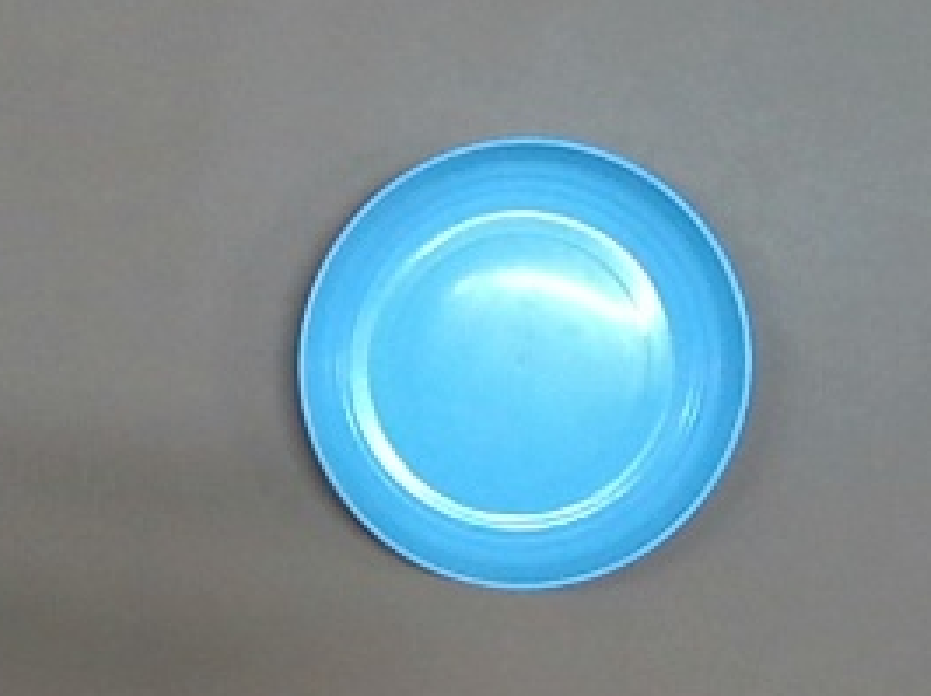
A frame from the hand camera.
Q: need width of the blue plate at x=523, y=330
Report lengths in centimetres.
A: Looks like 19.6 centimetres.
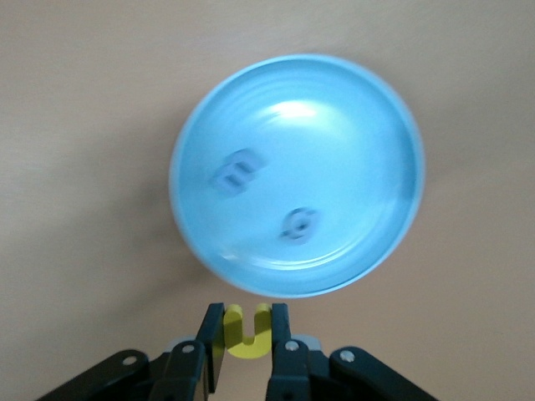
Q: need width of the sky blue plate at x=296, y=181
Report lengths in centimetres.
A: Looks like 19.9 centimetres.
